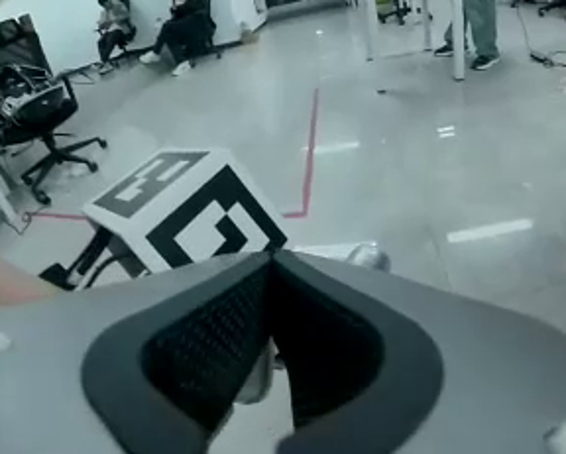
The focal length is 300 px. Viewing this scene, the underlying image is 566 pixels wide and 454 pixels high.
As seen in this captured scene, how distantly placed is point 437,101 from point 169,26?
3340 millimetres

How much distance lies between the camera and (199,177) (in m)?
0.13

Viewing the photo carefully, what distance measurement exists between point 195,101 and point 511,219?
2.29 metres

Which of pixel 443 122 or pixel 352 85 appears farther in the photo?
pixel 352 85

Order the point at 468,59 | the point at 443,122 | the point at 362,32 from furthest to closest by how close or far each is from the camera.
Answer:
the point at 362,32, the point at 468,59, the point at 443,122

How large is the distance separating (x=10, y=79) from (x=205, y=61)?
2640mm

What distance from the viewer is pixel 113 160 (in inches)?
69.14

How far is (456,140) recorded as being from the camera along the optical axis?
44.96 inches

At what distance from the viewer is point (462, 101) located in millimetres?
1337

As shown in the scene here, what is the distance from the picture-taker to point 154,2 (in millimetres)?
3369

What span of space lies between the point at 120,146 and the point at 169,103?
0.77 m

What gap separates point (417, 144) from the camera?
1.19 meters

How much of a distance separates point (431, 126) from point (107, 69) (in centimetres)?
437.2

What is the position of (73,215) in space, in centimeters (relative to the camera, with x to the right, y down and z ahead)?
(-105.0, 1.0, 137.4)

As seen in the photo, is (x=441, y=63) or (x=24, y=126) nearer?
(x=24, y=126)

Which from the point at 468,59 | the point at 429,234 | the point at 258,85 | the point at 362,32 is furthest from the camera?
the point at 362,32

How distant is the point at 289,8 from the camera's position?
4025 millimetres

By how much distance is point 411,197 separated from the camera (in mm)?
1003

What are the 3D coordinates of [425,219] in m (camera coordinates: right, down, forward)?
(0.447, -0.005, 0.925)

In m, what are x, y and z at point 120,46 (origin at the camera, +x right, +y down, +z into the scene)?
(-2.499, -2.519, 3.534)

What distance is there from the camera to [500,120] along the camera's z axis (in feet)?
3.74

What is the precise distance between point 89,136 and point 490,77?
2989 mm

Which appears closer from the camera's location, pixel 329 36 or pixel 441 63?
pixel 441 63
